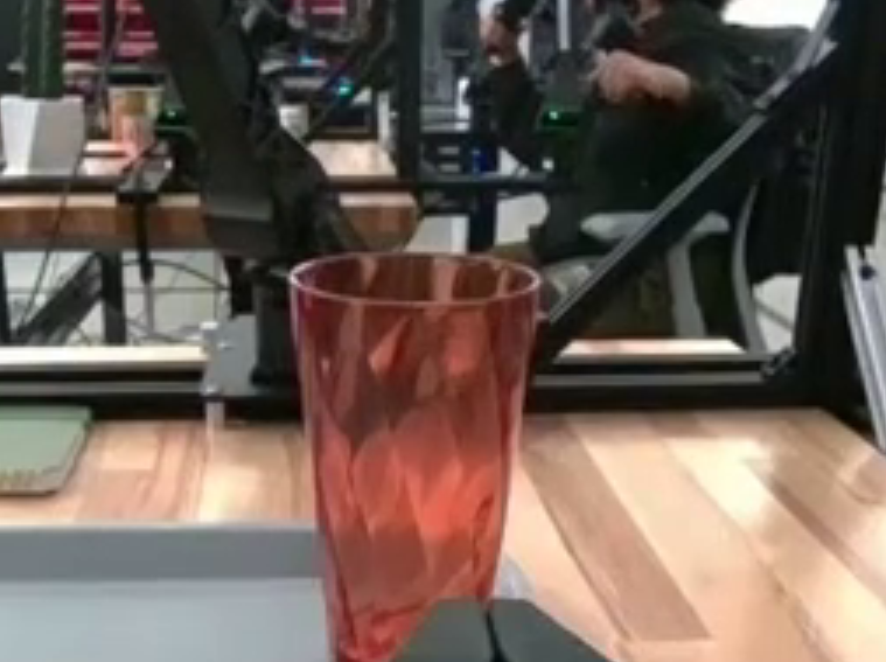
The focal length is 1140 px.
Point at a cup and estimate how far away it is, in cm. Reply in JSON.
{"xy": [418, 323], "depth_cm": 37.9}
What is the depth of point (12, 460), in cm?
65.3
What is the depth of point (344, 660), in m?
0.450
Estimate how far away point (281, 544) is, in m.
0.541
